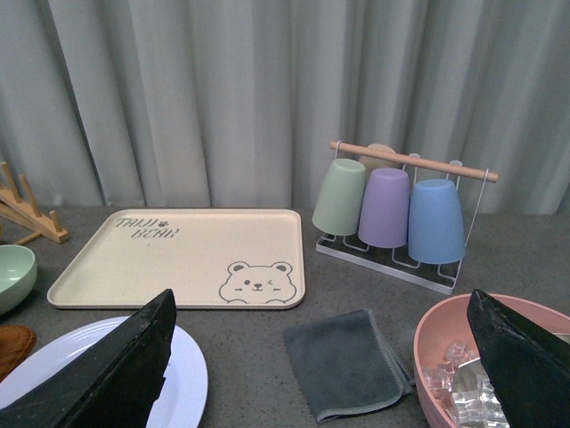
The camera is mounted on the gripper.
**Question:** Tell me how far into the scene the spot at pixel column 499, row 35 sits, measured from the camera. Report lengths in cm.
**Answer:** The camera is 63.0cm from the spot at pixel column 499, row 35.

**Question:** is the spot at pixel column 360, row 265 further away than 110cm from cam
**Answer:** no

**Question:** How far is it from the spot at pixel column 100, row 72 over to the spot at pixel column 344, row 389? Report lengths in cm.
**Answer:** Looks like 63.7cm.

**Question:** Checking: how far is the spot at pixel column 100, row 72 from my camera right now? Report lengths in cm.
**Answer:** The depth is 62.0cm.

